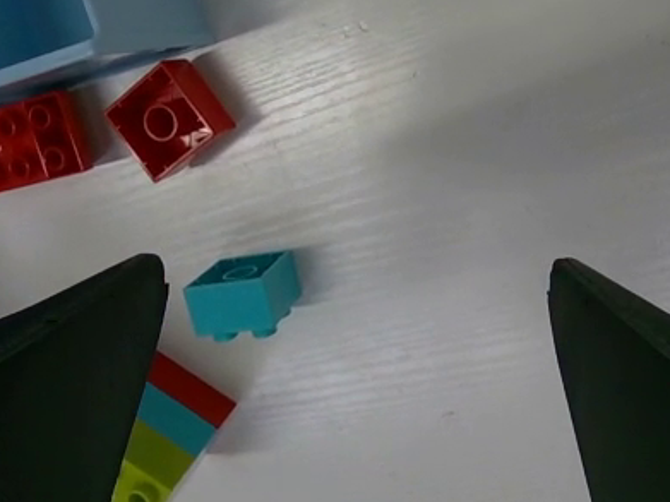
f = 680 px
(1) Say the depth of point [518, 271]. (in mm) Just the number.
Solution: 244
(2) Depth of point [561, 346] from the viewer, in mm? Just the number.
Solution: 138
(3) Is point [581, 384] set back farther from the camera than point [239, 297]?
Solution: no
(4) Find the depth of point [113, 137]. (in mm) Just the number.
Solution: 267
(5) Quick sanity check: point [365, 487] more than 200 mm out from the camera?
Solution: yes
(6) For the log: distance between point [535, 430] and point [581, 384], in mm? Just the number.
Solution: 149
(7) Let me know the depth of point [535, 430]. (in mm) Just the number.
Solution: 262
